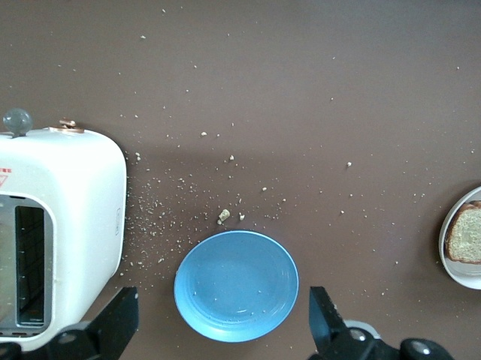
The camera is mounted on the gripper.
Q1. Which thirds line would the white toaster have to cross the centre of the frame to reach: left or right?
Options: left | right
A1. right

Q2. If the gripper is at the image centre, which way, left or right, must it move in the image to reach the white toaster?
Options: right | left
A2. left

